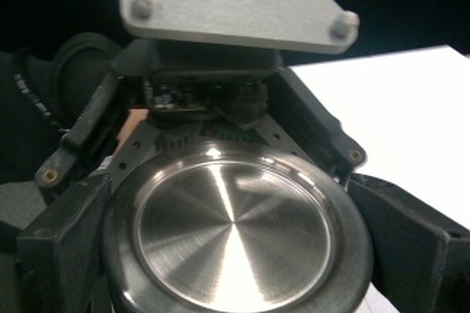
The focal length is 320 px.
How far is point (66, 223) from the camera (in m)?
0.065
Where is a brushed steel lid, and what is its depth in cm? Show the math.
Position in the image: (237, 252)
Edge pixels: (104, 245), (368, 245)
Size in the image = 368 − 104 = 264 px
Physical size ≈ 6.2 cm
Distance = focal length × physical size ÷ size in the image = 320 × 6.2 ÷ 264 = 7.5 cm
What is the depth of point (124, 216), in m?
0.077
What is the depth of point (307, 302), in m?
0.064
